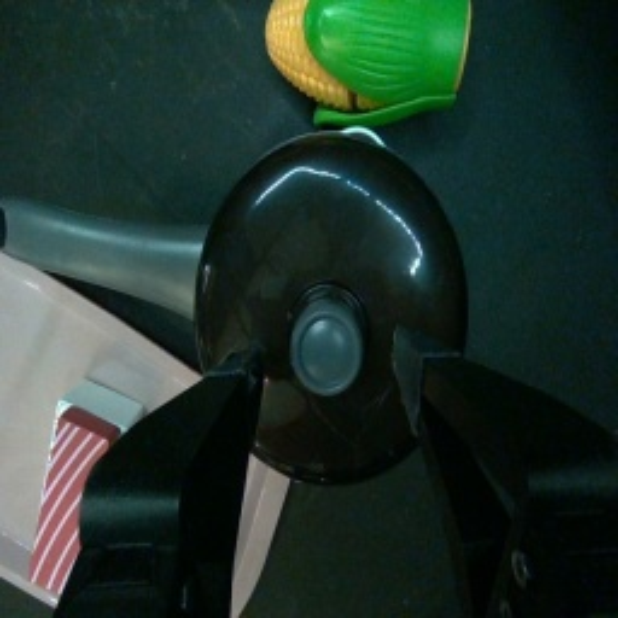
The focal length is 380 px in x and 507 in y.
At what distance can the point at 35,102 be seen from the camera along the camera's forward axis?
18.9 cm

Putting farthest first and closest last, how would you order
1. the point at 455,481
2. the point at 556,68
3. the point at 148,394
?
1. the point at 148,394
2. the point at 556,68
3. the point at 455,481

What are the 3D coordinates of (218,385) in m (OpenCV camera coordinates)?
(-0.025, 0.016, 0.108)

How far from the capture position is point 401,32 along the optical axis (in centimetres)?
13.1

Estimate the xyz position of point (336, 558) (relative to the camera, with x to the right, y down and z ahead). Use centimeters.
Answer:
(1.7, 11.1, 22.5)

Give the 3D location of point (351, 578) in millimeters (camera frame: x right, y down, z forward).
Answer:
(26, 121, 227)

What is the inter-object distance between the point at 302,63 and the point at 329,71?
0.014 m

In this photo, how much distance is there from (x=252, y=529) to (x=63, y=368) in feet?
0.422

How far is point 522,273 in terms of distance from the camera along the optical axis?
183 millimetres

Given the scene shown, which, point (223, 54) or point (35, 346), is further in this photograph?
point (35, 346)

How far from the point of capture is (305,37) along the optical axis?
0.138 metres

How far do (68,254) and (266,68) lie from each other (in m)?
0.109

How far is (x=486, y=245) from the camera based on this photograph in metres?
0.181

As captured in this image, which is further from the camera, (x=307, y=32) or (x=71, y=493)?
(x=71, y=493)

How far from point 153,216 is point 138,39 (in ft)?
0.205

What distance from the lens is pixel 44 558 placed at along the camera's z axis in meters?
0.193

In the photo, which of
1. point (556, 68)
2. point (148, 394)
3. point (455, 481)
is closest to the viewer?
point (455, 481)

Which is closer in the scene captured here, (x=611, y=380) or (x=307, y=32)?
(x=307, y=32)

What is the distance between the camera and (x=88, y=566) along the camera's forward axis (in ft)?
0.225

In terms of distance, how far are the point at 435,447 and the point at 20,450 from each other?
24.3 centimetres

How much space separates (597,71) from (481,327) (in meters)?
0.097

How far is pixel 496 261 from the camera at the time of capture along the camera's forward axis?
0.183 metres

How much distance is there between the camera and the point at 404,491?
213mm
